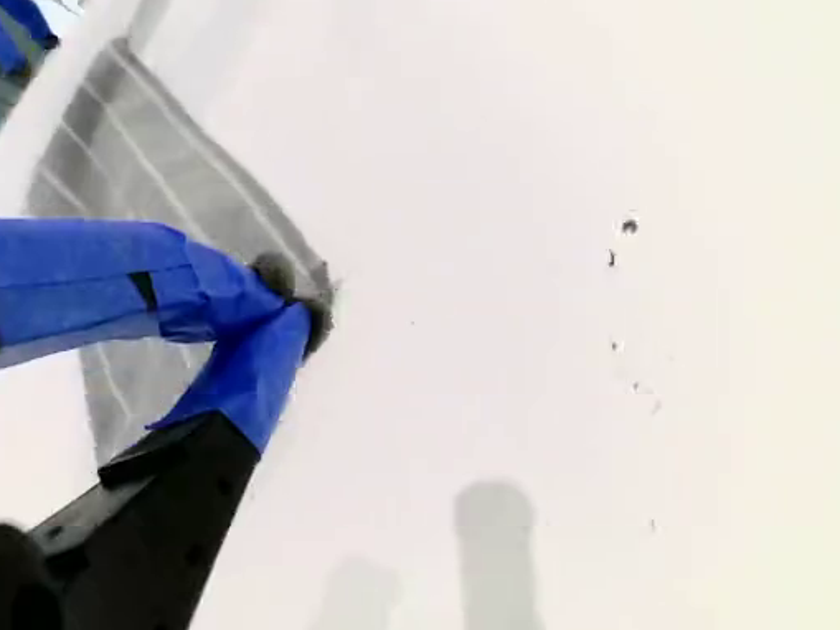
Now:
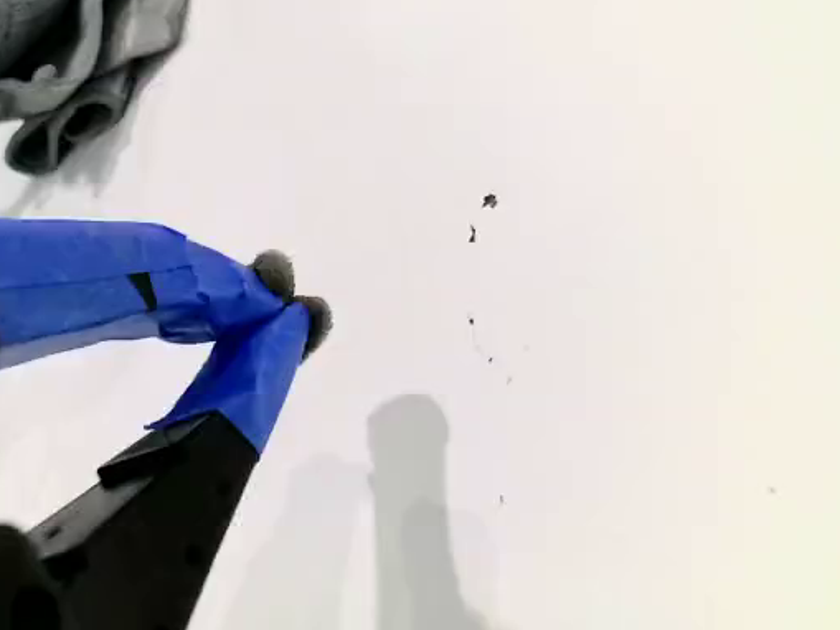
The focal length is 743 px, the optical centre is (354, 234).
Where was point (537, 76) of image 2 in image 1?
[675, 101]
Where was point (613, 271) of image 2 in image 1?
[770, 306]
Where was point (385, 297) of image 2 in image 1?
[519, 317]
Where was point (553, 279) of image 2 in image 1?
[704, 310]
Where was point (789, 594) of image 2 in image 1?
out of view
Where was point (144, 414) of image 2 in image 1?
hidden
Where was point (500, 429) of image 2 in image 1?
[653, 456]
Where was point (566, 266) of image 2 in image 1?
[718, 298]
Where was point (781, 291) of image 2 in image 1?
out of view
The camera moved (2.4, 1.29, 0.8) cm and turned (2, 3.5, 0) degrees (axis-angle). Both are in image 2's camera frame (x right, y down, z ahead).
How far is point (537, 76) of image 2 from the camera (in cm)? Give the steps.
Same point in image 1: (675, 101)
Lens distortion: small
Corrected for the turn = (675, 101) rotated by (-2, -3.5, 0) degrees = (621, 130)
Shift in x = 621 - 537 = 84 px
Pixels from centre = 621 - 354 = 267 px
Depth = (focal length * move right - pixels from centre * move ahead) / shift = (743 * 2.4 - 267 * 0.8) / 84 = (1783.2 - 213.6) / 84 = 1569.6 / 84 = 18.7 cm
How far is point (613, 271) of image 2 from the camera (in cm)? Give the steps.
Same point in image 1: (770, 306)
Lens distortion: small
Corrected for the turn = (770, 306) rotated by (-2, -3.5, 0) degrees = (714, 330)
Shift in x = 714 - 613 = 101 px
Pixels from centre = 714 - 354 = 360 px
Depth = (focal length * move right - pixels from centre * move ahead) / shift = (743 * 2.4 - 360 * 0.8) / 101 = (1783.2 - 288) / 101 = 1495.2 / 101 = 14.8 cm
